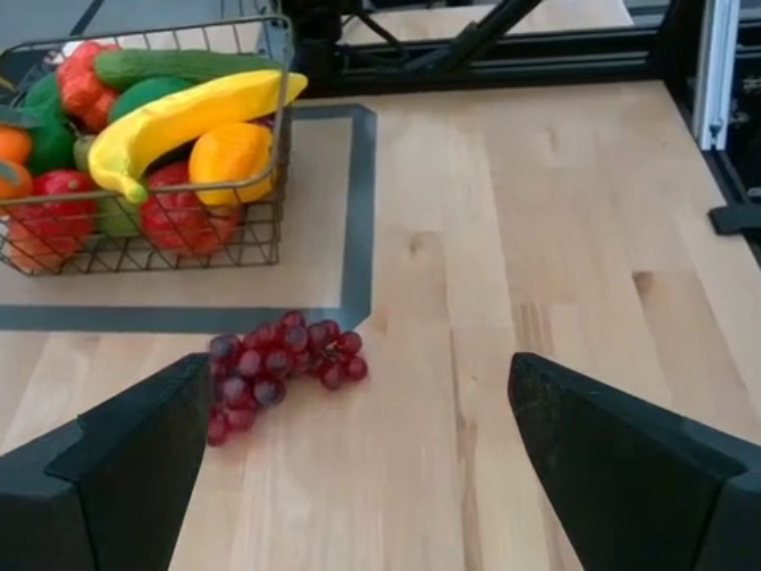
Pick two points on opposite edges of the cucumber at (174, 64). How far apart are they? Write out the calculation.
True size ≈ 13.4 cm
Edges: (97, 72), (258, 56)
Size in the image = √((258 - 97)² + (72 - 56)²) = 162 px
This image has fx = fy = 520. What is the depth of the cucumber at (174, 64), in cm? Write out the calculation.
Distance from the camera = focal length × true size / size in the image = 520 × 13.4 / 162 = 43.0 cm
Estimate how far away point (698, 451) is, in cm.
6.4
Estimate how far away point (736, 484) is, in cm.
5.6
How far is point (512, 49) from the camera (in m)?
0.552
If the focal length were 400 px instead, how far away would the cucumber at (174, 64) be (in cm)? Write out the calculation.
Distance from the camera = focal length × true size / size in the image = 400 × 13.4 / 162 = 33.1 cm
